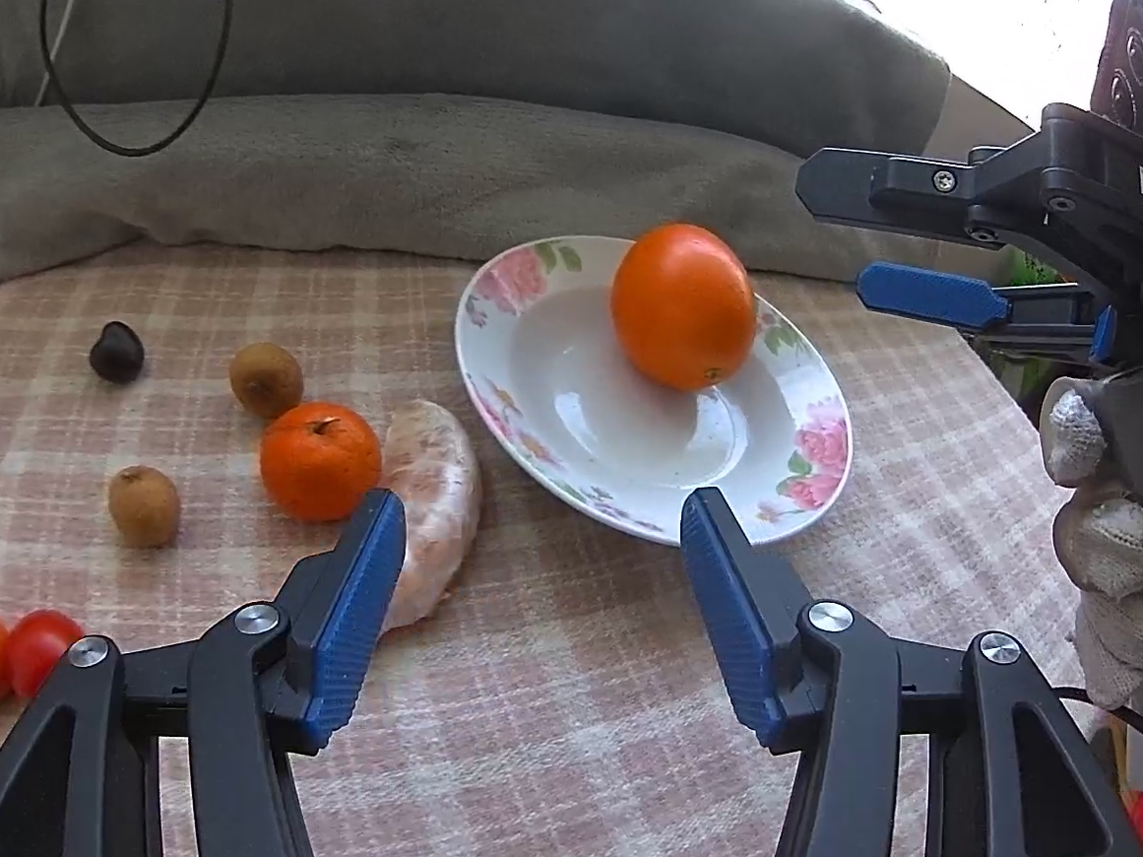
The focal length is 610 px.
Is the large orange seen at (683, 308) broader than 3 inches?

nope

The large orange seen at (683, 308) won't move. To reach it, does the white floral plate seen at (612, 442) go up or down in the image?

up

